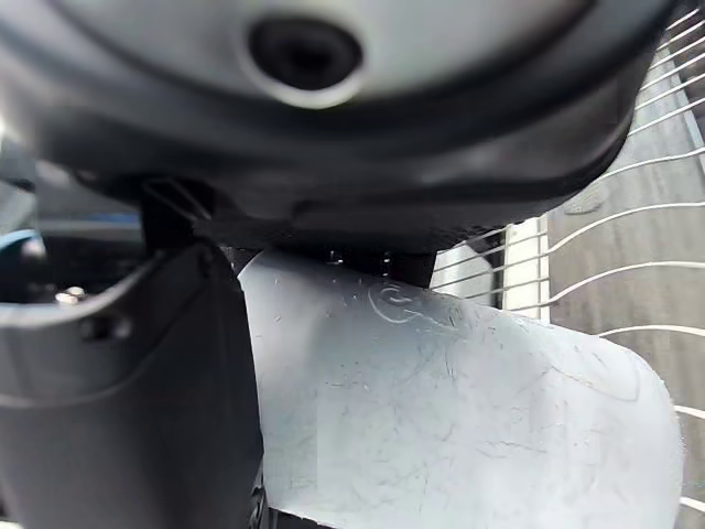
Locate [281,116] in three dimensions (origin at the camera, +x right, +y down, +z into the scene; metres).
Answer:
(-0.010, -0.023, 0.048)

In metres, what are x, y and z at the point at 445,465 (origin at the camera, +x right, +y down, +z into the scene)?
(0.024, 0.048, 0.085)

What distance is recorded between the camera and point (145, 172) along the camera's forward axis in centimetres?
5.2

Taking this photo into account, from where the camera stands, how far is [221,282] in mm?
61

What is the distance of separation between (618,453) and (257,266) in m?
0.109

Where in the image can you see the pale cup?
(463, 408)

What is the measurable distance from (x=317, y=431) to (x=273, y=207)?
5.7 cm

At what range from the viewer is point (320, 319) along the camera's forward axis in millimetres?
95

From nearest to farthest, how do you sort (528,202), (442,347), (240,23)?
(240,23), (528,202), (442,347)

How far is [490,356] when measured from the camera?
0.309 feet

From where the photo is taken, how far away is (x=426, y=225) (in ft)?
0.253

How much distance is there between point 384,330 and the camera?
3.75 inches

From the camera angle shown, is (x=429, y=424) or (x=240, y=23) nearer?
(x=240, y=23)

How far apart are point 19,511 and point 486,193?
0.308ft

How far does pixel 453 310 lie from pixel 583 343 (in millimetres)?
40

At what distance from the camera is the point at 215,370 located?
61 millimetres

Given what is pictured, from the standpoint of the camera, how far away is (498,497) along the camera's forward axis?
3.23 inches

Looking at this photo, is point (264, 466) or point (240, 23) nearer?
point (240, 23)
